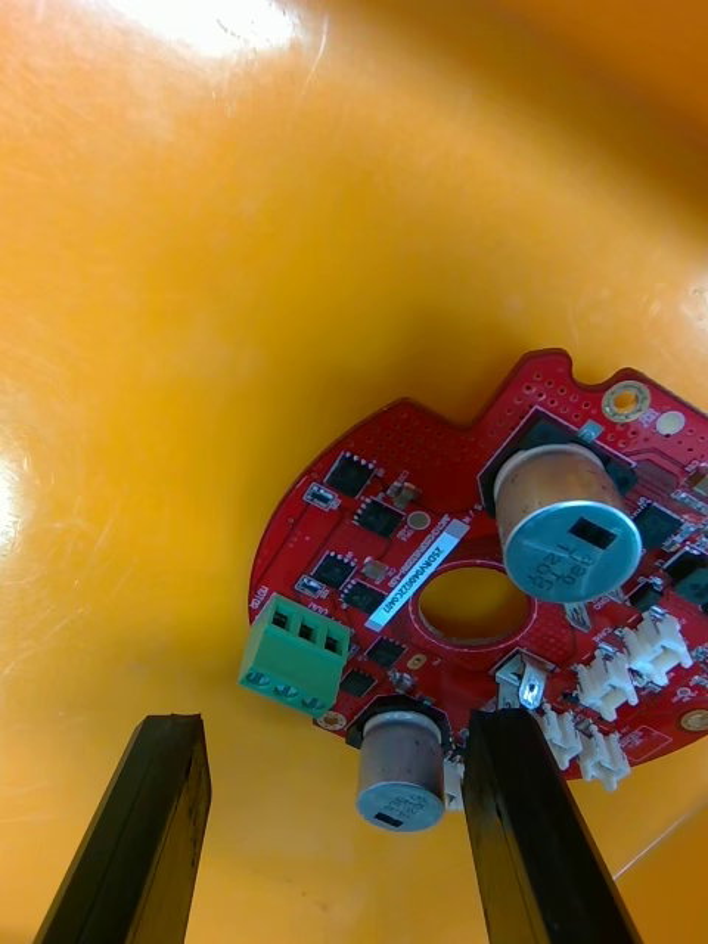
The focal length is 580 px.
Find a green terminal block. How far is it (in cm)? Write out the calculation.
Pixel: (297, 649)
Endpoints: (250, 637), (342, 677)
Size in pixels = √((342 - 250)² + (677 - 637)²) = 100 px
Physical size ≈ 1.7 cm
Depth = focal length · physical size / size in pixels = 580 · 1.7 / 100 = 9.9 cm
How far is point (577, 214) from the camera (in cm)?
7.8
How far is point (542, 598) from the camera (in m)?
0.080
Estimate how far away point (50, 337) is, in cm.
8.1
